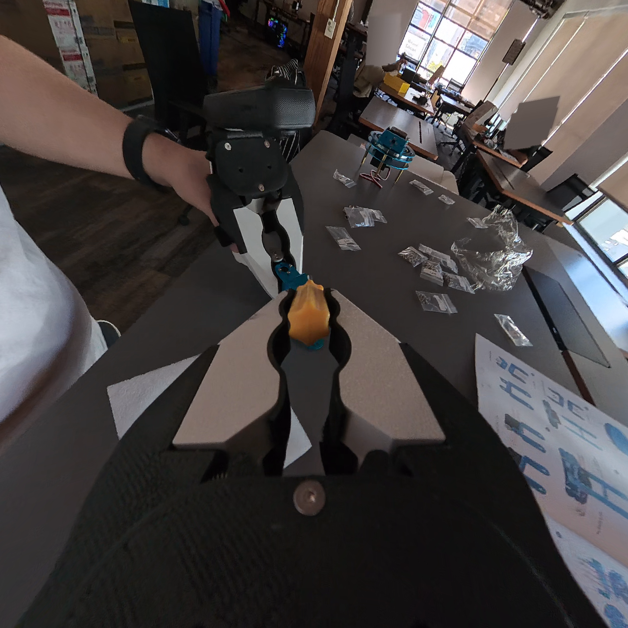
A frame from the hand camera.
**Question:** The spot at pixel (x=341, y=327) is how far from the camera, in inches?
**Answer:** 4.1 in.

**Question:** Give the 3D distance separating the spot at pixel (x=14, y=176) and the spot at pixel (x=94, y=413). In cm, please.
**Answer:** 239.1 cm.

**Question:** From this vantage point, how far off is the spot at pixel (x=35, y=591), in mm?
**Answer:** 140 mm.

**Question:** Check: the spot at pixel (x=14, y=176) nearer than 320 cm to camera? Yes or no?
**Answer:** Yes.

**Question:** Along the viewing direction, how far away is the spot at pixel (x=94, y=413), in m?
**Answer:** 0.194 m.

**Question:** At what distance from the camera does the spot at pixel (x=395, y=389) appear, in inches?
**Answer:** 3.0 in.

